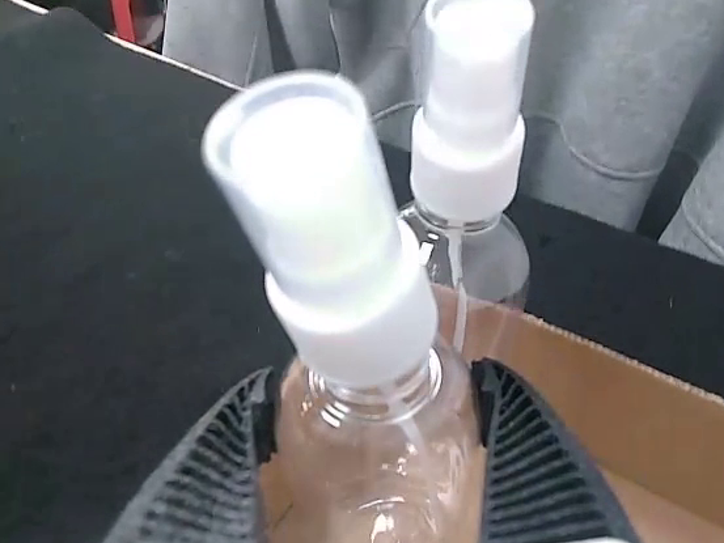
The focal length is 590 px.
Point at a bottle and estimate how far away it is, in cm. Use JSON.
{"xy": [466, 147], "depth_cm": 10.8}
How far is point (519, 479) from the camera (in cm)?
9.4
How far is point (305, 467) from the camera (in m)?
0.116
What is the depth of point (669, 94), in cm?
38.2
